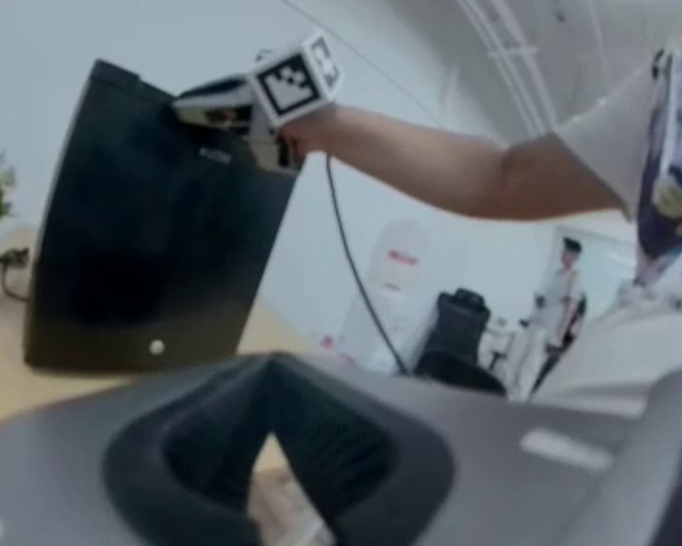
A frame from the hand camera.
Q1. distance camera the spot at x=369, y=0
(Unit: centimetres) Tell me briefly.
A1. It's roughly 132 cm from the lens.

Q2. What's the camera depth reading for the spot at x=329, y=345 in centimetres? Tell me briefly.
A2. Maybe 175 cm.

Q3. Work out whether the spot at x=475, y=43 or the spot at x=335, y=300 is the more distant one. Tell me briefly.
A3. The spot at x=475, y=43, by depth.

